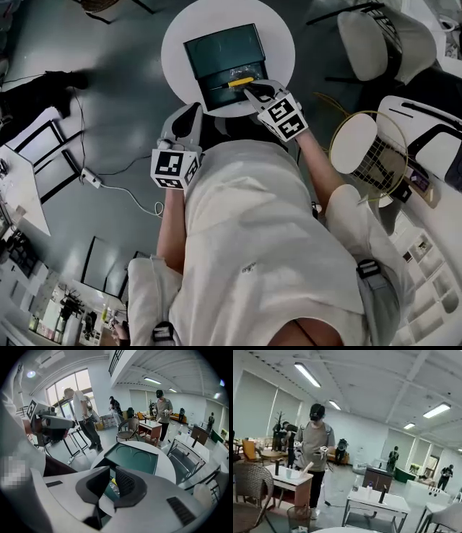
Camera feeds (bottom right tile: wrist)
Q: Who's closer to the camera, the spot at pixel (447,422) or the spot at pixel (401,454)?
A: The spot at pixel (447,422)
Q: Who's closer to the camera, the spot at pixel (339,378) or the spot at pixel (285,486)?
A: The spot at pixel (285,486)
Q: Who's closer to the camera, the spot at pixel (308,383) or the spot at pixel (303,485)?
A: The spot at pixel (303,485)
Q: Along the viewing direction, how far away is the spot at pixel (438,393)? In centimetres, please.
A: 226 cm
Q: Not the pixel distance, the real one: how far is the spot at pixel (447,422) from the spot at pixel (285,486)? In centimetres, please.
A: 470 cm
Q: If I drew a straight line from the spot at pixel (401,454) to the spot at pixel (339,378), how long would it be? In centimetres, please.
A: 335 cm
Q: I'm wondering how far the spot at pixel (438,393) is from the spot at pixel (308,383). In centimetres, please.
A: 418 cm
